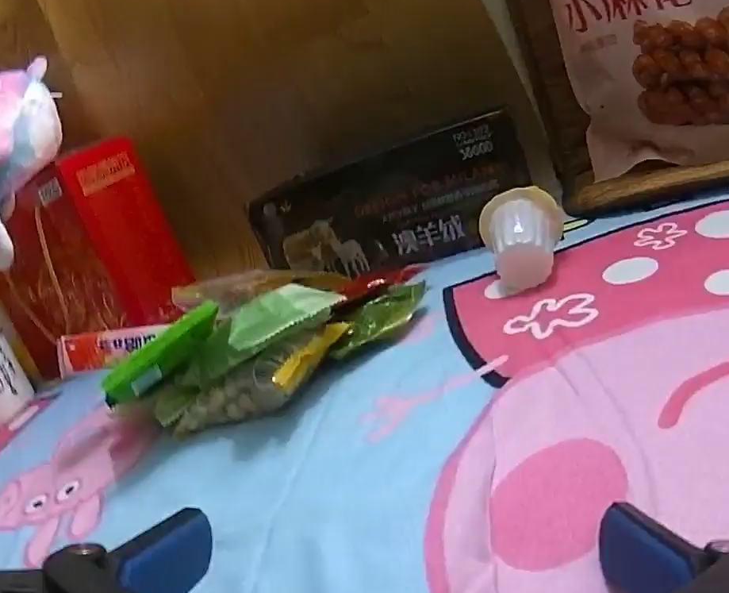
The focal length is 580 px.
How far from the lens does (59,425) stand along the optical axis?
423mm

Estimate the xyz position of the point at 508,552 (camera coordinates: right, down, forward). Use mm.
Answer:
(39, 69, 147)

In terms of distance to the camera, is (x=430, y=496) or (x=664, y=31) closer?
(x=430, y=496)

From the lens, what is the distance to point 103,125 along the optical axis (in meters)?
0.576

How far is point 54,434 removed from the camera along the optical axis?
1.344ft

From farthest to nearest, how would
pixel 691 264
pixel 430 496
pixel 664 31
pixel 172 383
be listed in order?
1. pixel 664 31
2. pixel 172 383
3. pixel 691 264
4. pixel 430 496

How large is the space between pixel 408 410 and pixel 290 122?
1.208 feet

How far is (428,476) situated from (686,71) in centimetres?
32.7

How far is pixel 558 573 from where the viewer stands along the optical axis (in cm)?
13.3

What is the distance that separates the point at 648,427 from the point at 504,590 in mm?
70

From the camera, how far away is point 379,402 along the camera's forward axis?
0.824 feet

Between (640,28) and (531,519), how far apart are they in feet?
1.141

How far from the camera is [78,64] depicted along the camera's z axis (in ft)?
1.819

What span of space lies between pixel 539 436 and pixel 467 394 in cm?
4.8

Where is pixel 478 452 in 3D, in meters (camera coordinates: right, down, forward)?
(0.038, 0.052, 0.191)

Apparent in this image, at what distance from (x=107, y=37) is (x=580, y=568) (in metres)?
0.616

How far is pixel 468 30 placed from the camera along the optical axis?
17.98 inches

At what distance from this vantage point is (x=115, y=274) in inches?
19.67

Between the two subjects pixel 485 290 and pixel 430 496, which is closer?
pixel 430 496

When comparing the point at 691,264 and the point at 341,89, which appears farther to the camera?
the point at 341,89

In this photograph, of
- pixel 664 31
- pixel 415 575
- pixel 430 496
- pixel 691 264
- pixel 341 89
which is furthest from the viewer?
pixel 341 89

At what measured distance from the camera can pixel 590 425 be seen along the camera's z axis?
180 millimetres

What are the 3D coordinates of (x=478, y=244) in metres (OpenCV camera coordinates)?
(0.076, -0.036, 0.396)
